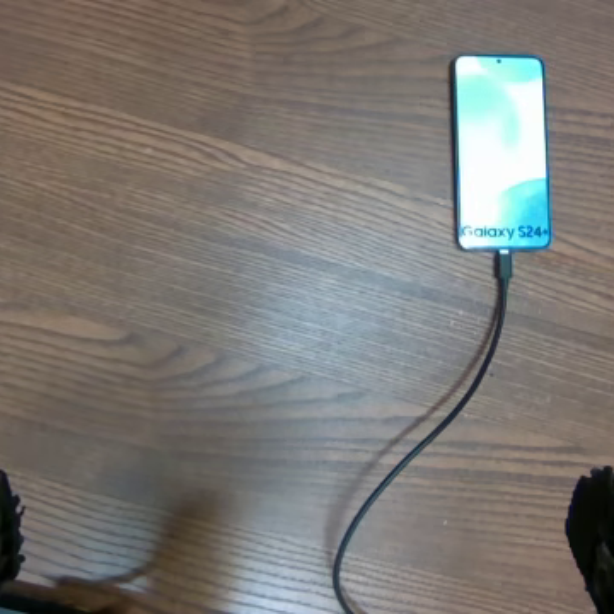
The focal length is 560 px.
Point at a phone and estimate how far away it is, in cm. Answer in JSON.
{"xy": [500, 130], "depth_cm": 43.6}
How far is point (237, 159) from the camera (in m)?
0.428
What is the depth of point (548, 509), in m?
0.430
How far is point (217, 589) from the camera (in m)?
0.408
